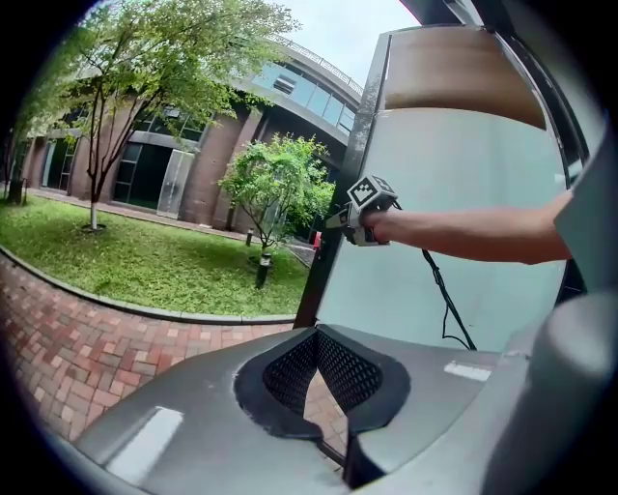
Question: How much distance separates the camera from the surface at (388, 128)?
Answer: 0.43 m.

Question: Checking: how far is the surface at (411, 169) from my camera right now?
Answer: 0.37 m.

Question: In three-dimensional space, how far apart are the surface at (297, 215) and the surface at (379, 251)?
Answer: 2.67 m.

